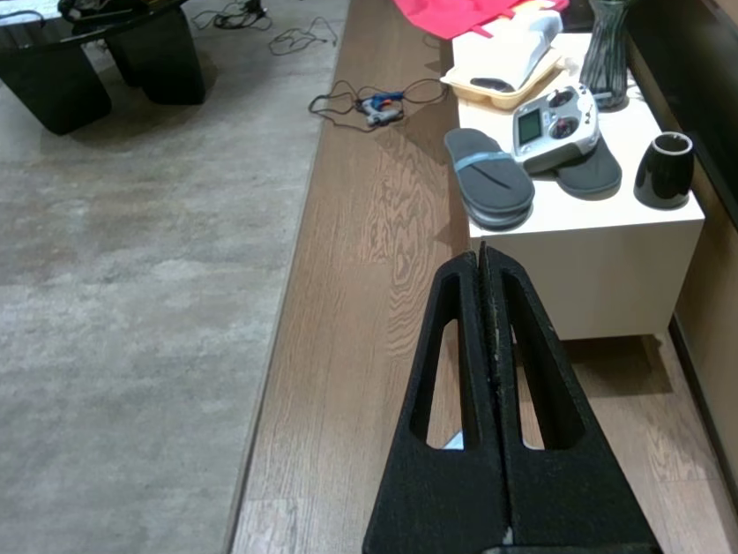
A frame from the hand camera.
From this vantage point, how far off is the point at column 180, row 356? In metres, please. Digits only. 1.37
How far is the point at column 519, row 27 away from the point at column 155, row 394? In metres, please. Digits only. 1.17
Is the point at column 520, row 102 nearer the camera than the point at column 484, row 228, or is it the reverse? point at column 484, row 228
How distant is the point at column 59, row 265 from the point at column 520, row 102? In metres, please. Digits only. 1.34
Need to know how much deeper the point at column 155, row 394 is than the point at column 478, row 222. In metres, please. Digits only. 0.38
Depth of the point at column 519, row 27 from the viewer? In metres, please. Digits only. 1.27
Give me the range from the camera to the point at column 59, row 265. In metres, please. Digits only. 1.68
